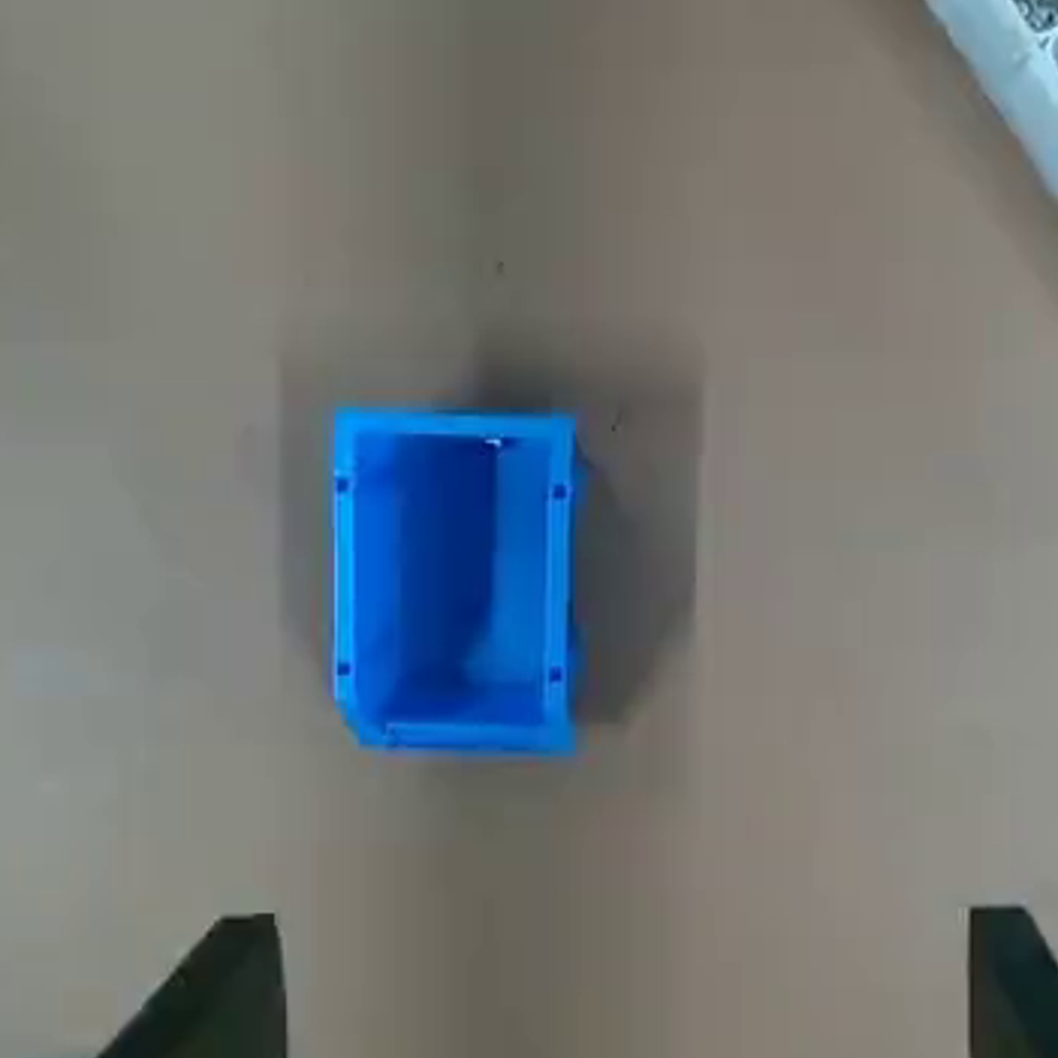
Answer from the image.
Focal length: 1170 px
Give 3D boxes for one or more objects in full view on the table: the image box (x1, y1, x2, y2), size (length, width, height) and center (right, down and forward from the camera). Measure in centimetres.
- blue plastic box: [335, 410, 576, 754], [17.4, 11.2, 8.2], [-2.8, 2.7, 60.5] cm

